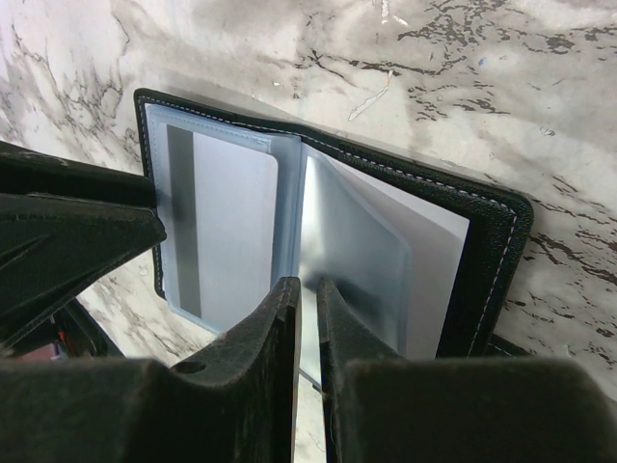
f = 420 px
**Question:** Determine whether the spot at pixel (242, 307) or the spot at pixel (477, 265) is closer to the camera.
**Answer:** the spot at pixel (477, 265)

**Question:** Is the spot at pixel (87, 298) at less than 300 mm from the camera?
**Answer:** no

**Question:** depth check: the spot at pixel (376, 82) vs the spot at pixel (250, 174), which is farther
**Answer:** the spot at pixel (250, 174)

